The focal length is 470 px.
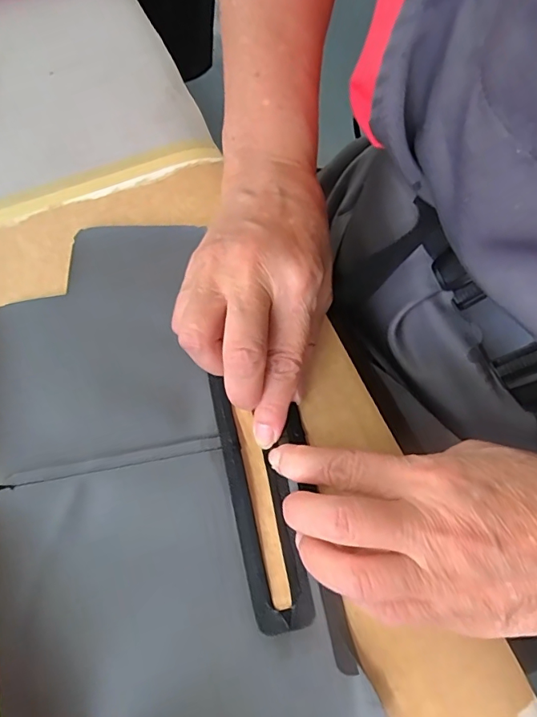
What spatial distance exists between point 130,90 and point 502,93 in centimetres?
26.5

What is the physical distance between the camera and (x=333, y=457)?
0.227 m

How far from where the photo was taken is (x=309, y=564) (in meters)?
0.216

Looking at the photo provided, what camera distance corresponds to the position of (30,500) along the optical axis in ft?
0.742

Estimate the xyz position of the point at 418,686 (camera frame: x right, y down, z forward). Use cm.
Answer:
(7.0, 15.5, 22.6)

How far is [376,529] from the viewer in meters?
0.195

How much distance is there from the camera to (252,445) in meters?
0.257

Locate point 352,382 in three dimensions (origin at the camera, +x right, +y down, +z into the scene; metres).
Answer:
(0.047, 0.014, 0.278)

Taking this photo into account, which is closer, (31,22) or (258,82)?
(258,82)

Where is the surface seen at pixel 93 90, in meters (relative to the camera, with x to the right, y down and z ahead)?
(-0.125, -0.190, 0.323)

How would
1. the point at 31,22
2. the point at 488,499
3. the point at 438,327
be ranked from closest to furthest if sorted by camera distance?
the point at 488,499, the point at 438,327, the point at 31,22

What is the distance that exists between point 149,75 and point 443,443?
32.3 cm

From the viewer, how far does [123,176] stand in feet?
0.997

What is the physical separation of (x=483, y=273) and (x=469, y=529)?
0.350 feet

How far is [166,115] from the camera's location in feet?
1.076

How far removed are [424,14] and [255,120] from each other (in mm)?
101

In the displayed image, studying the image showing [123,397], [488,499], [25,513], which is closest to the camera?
[488,499]

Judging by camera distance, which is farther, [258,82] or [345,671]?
[258,82]

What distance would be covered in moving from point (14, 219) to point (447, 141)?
0.813 ft

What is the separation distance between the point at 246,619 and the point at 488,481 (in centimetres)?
12.8

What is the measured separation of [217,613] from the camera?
223 mm

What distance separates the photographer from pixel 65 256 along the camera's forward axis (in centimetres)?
28.0

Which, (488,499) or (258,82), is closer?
(488,499)
